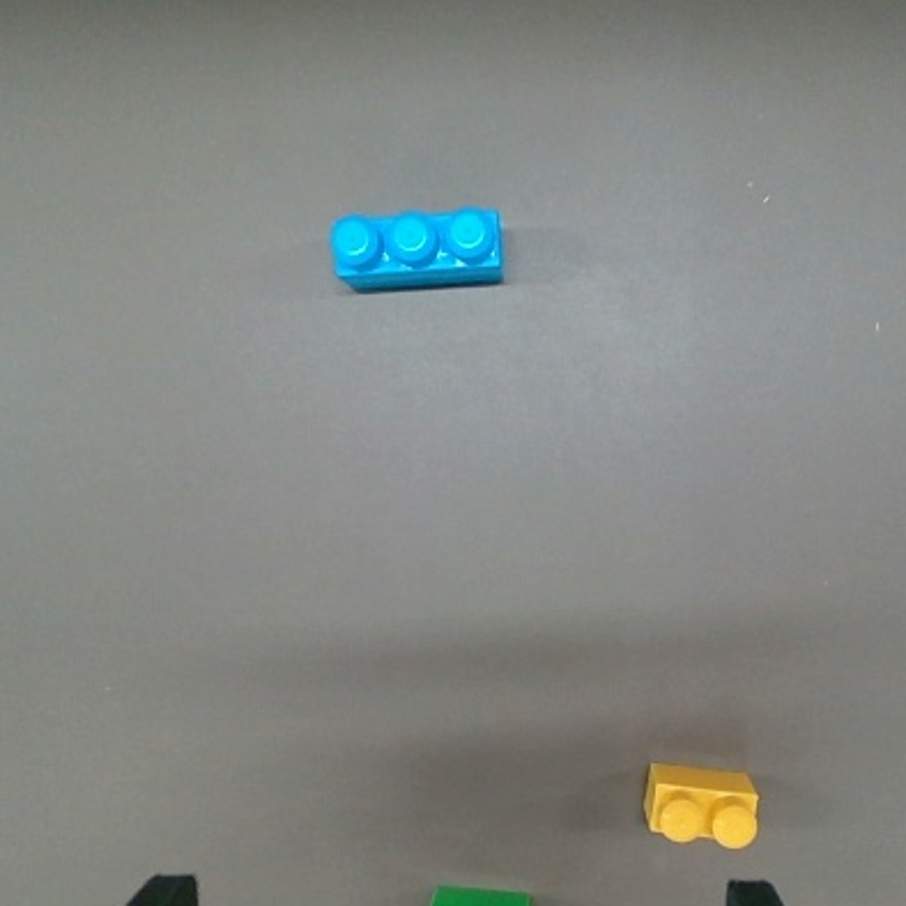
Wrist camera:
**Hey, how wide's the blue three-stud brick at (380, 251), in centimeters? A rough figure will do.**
The blue three-stud brick at (380, 251): about 4 centimeters.

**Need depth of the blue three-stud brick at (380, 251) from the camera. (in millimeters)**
484 millimeters from the camera.

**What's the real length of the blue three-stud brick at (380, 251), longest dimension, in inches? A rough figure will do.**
4 inches, roughly.

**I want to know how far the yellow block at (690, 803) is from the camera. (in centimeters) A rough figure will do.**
53 centimeters or so.

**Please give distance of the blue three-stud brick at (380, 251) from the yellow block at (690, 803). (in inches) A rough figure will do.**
The distance is about 14 inches.

